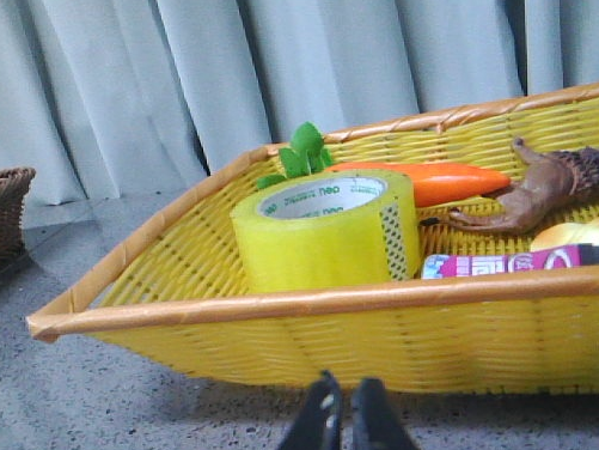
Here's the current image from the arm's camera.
<question>Distance of the brown toy lion near (555, 188) from the gripper fingertips (m)? Roughly is fine.</question>
<answer>Distance is 0.30 m.</answer>
<question>Say the depth of the yellow basket near (346, 347). Give it in m. Roughly is fine.</question>
<answer>Estimated at 0.22 m.</answer>
<question>In which lateral direction, left or right, does the orange carrot near (423, 180) sit relative to the gripper?</question>
<answer>It's right for the orange carrot near (423, 180).</answer>
<question>Tell me how far into the scene the tape near (324, 230) sits, measured from the camera. Give it in m. Roughly is fine.</question>
<answer>0.31 m from the camera.</answer>
